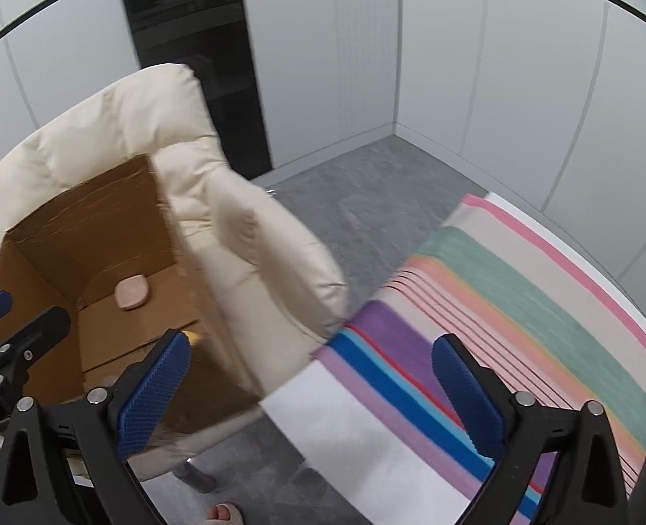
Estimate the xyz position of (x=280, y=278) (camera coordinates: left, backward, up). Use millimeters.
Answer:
(57, -391, -21)

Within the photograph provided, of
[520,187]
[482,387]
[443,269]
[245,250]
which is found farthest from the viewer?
[520,187]

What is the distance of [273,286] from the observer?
1.369 feet

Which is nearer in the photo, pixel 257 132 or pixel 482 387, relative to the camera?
pixel 482 387

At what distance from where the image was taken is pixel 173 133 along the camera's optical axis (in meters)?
0.443

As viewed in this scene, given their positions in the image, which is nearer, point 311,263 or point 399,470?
point 399,470

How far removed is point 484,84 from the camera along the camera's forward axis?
0.892 meters

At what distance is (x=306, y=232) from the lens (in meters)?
0.357

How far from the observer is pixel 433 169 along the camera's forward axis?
1288mm

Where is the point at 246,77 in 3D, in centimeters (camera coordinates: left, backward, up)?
(25.7, -84.9, 63.6)

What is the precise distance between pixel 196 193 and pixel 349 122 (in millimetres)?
1000

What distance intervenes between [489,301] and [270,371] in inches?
12.34

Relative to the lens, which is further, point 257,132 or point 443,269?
point 257,132

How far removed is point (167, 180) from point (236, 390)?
0.407m

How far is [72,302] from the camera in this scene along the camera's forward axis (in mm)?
384

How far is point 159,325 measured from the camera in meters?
0.397

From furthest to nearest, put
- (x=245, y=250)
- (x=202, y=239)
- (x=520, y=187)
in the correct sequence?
(x=520, y=187) > (x=202, y=239) > (x=245, y=250)

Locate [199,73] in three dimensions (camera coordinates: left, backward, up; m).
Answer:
(0.389, -0.743, 0.600)

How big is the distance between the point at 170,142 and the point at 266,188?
0.794 m

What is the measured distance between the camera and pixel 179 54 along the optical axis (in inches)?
25.82

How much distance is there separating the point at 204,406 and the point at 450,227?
43.4 centimetres

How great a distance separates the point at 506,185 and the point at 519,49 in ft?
1.946

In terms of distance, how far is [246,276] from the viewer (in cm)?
46.5
